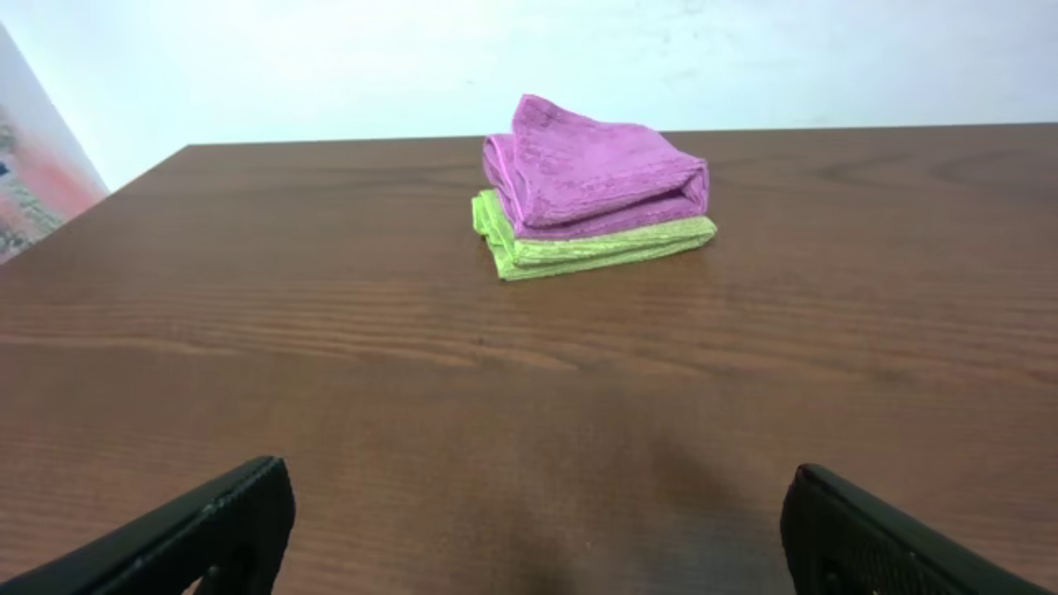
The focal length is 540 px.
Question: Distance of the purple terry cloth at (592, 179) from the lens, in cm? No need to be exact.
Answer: Its depth is about 37 cm.

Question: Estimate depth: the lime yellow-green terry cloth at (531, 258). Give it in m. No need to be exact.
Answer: It's 0.37 m away.

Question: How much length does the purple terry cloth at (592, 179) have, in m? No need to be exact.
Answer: Approximately 0.16 m.

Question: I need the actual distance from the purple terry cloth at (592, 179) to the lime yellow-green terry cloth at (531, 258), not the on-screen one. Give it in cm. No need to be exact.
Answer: Best guess: 7 cm.

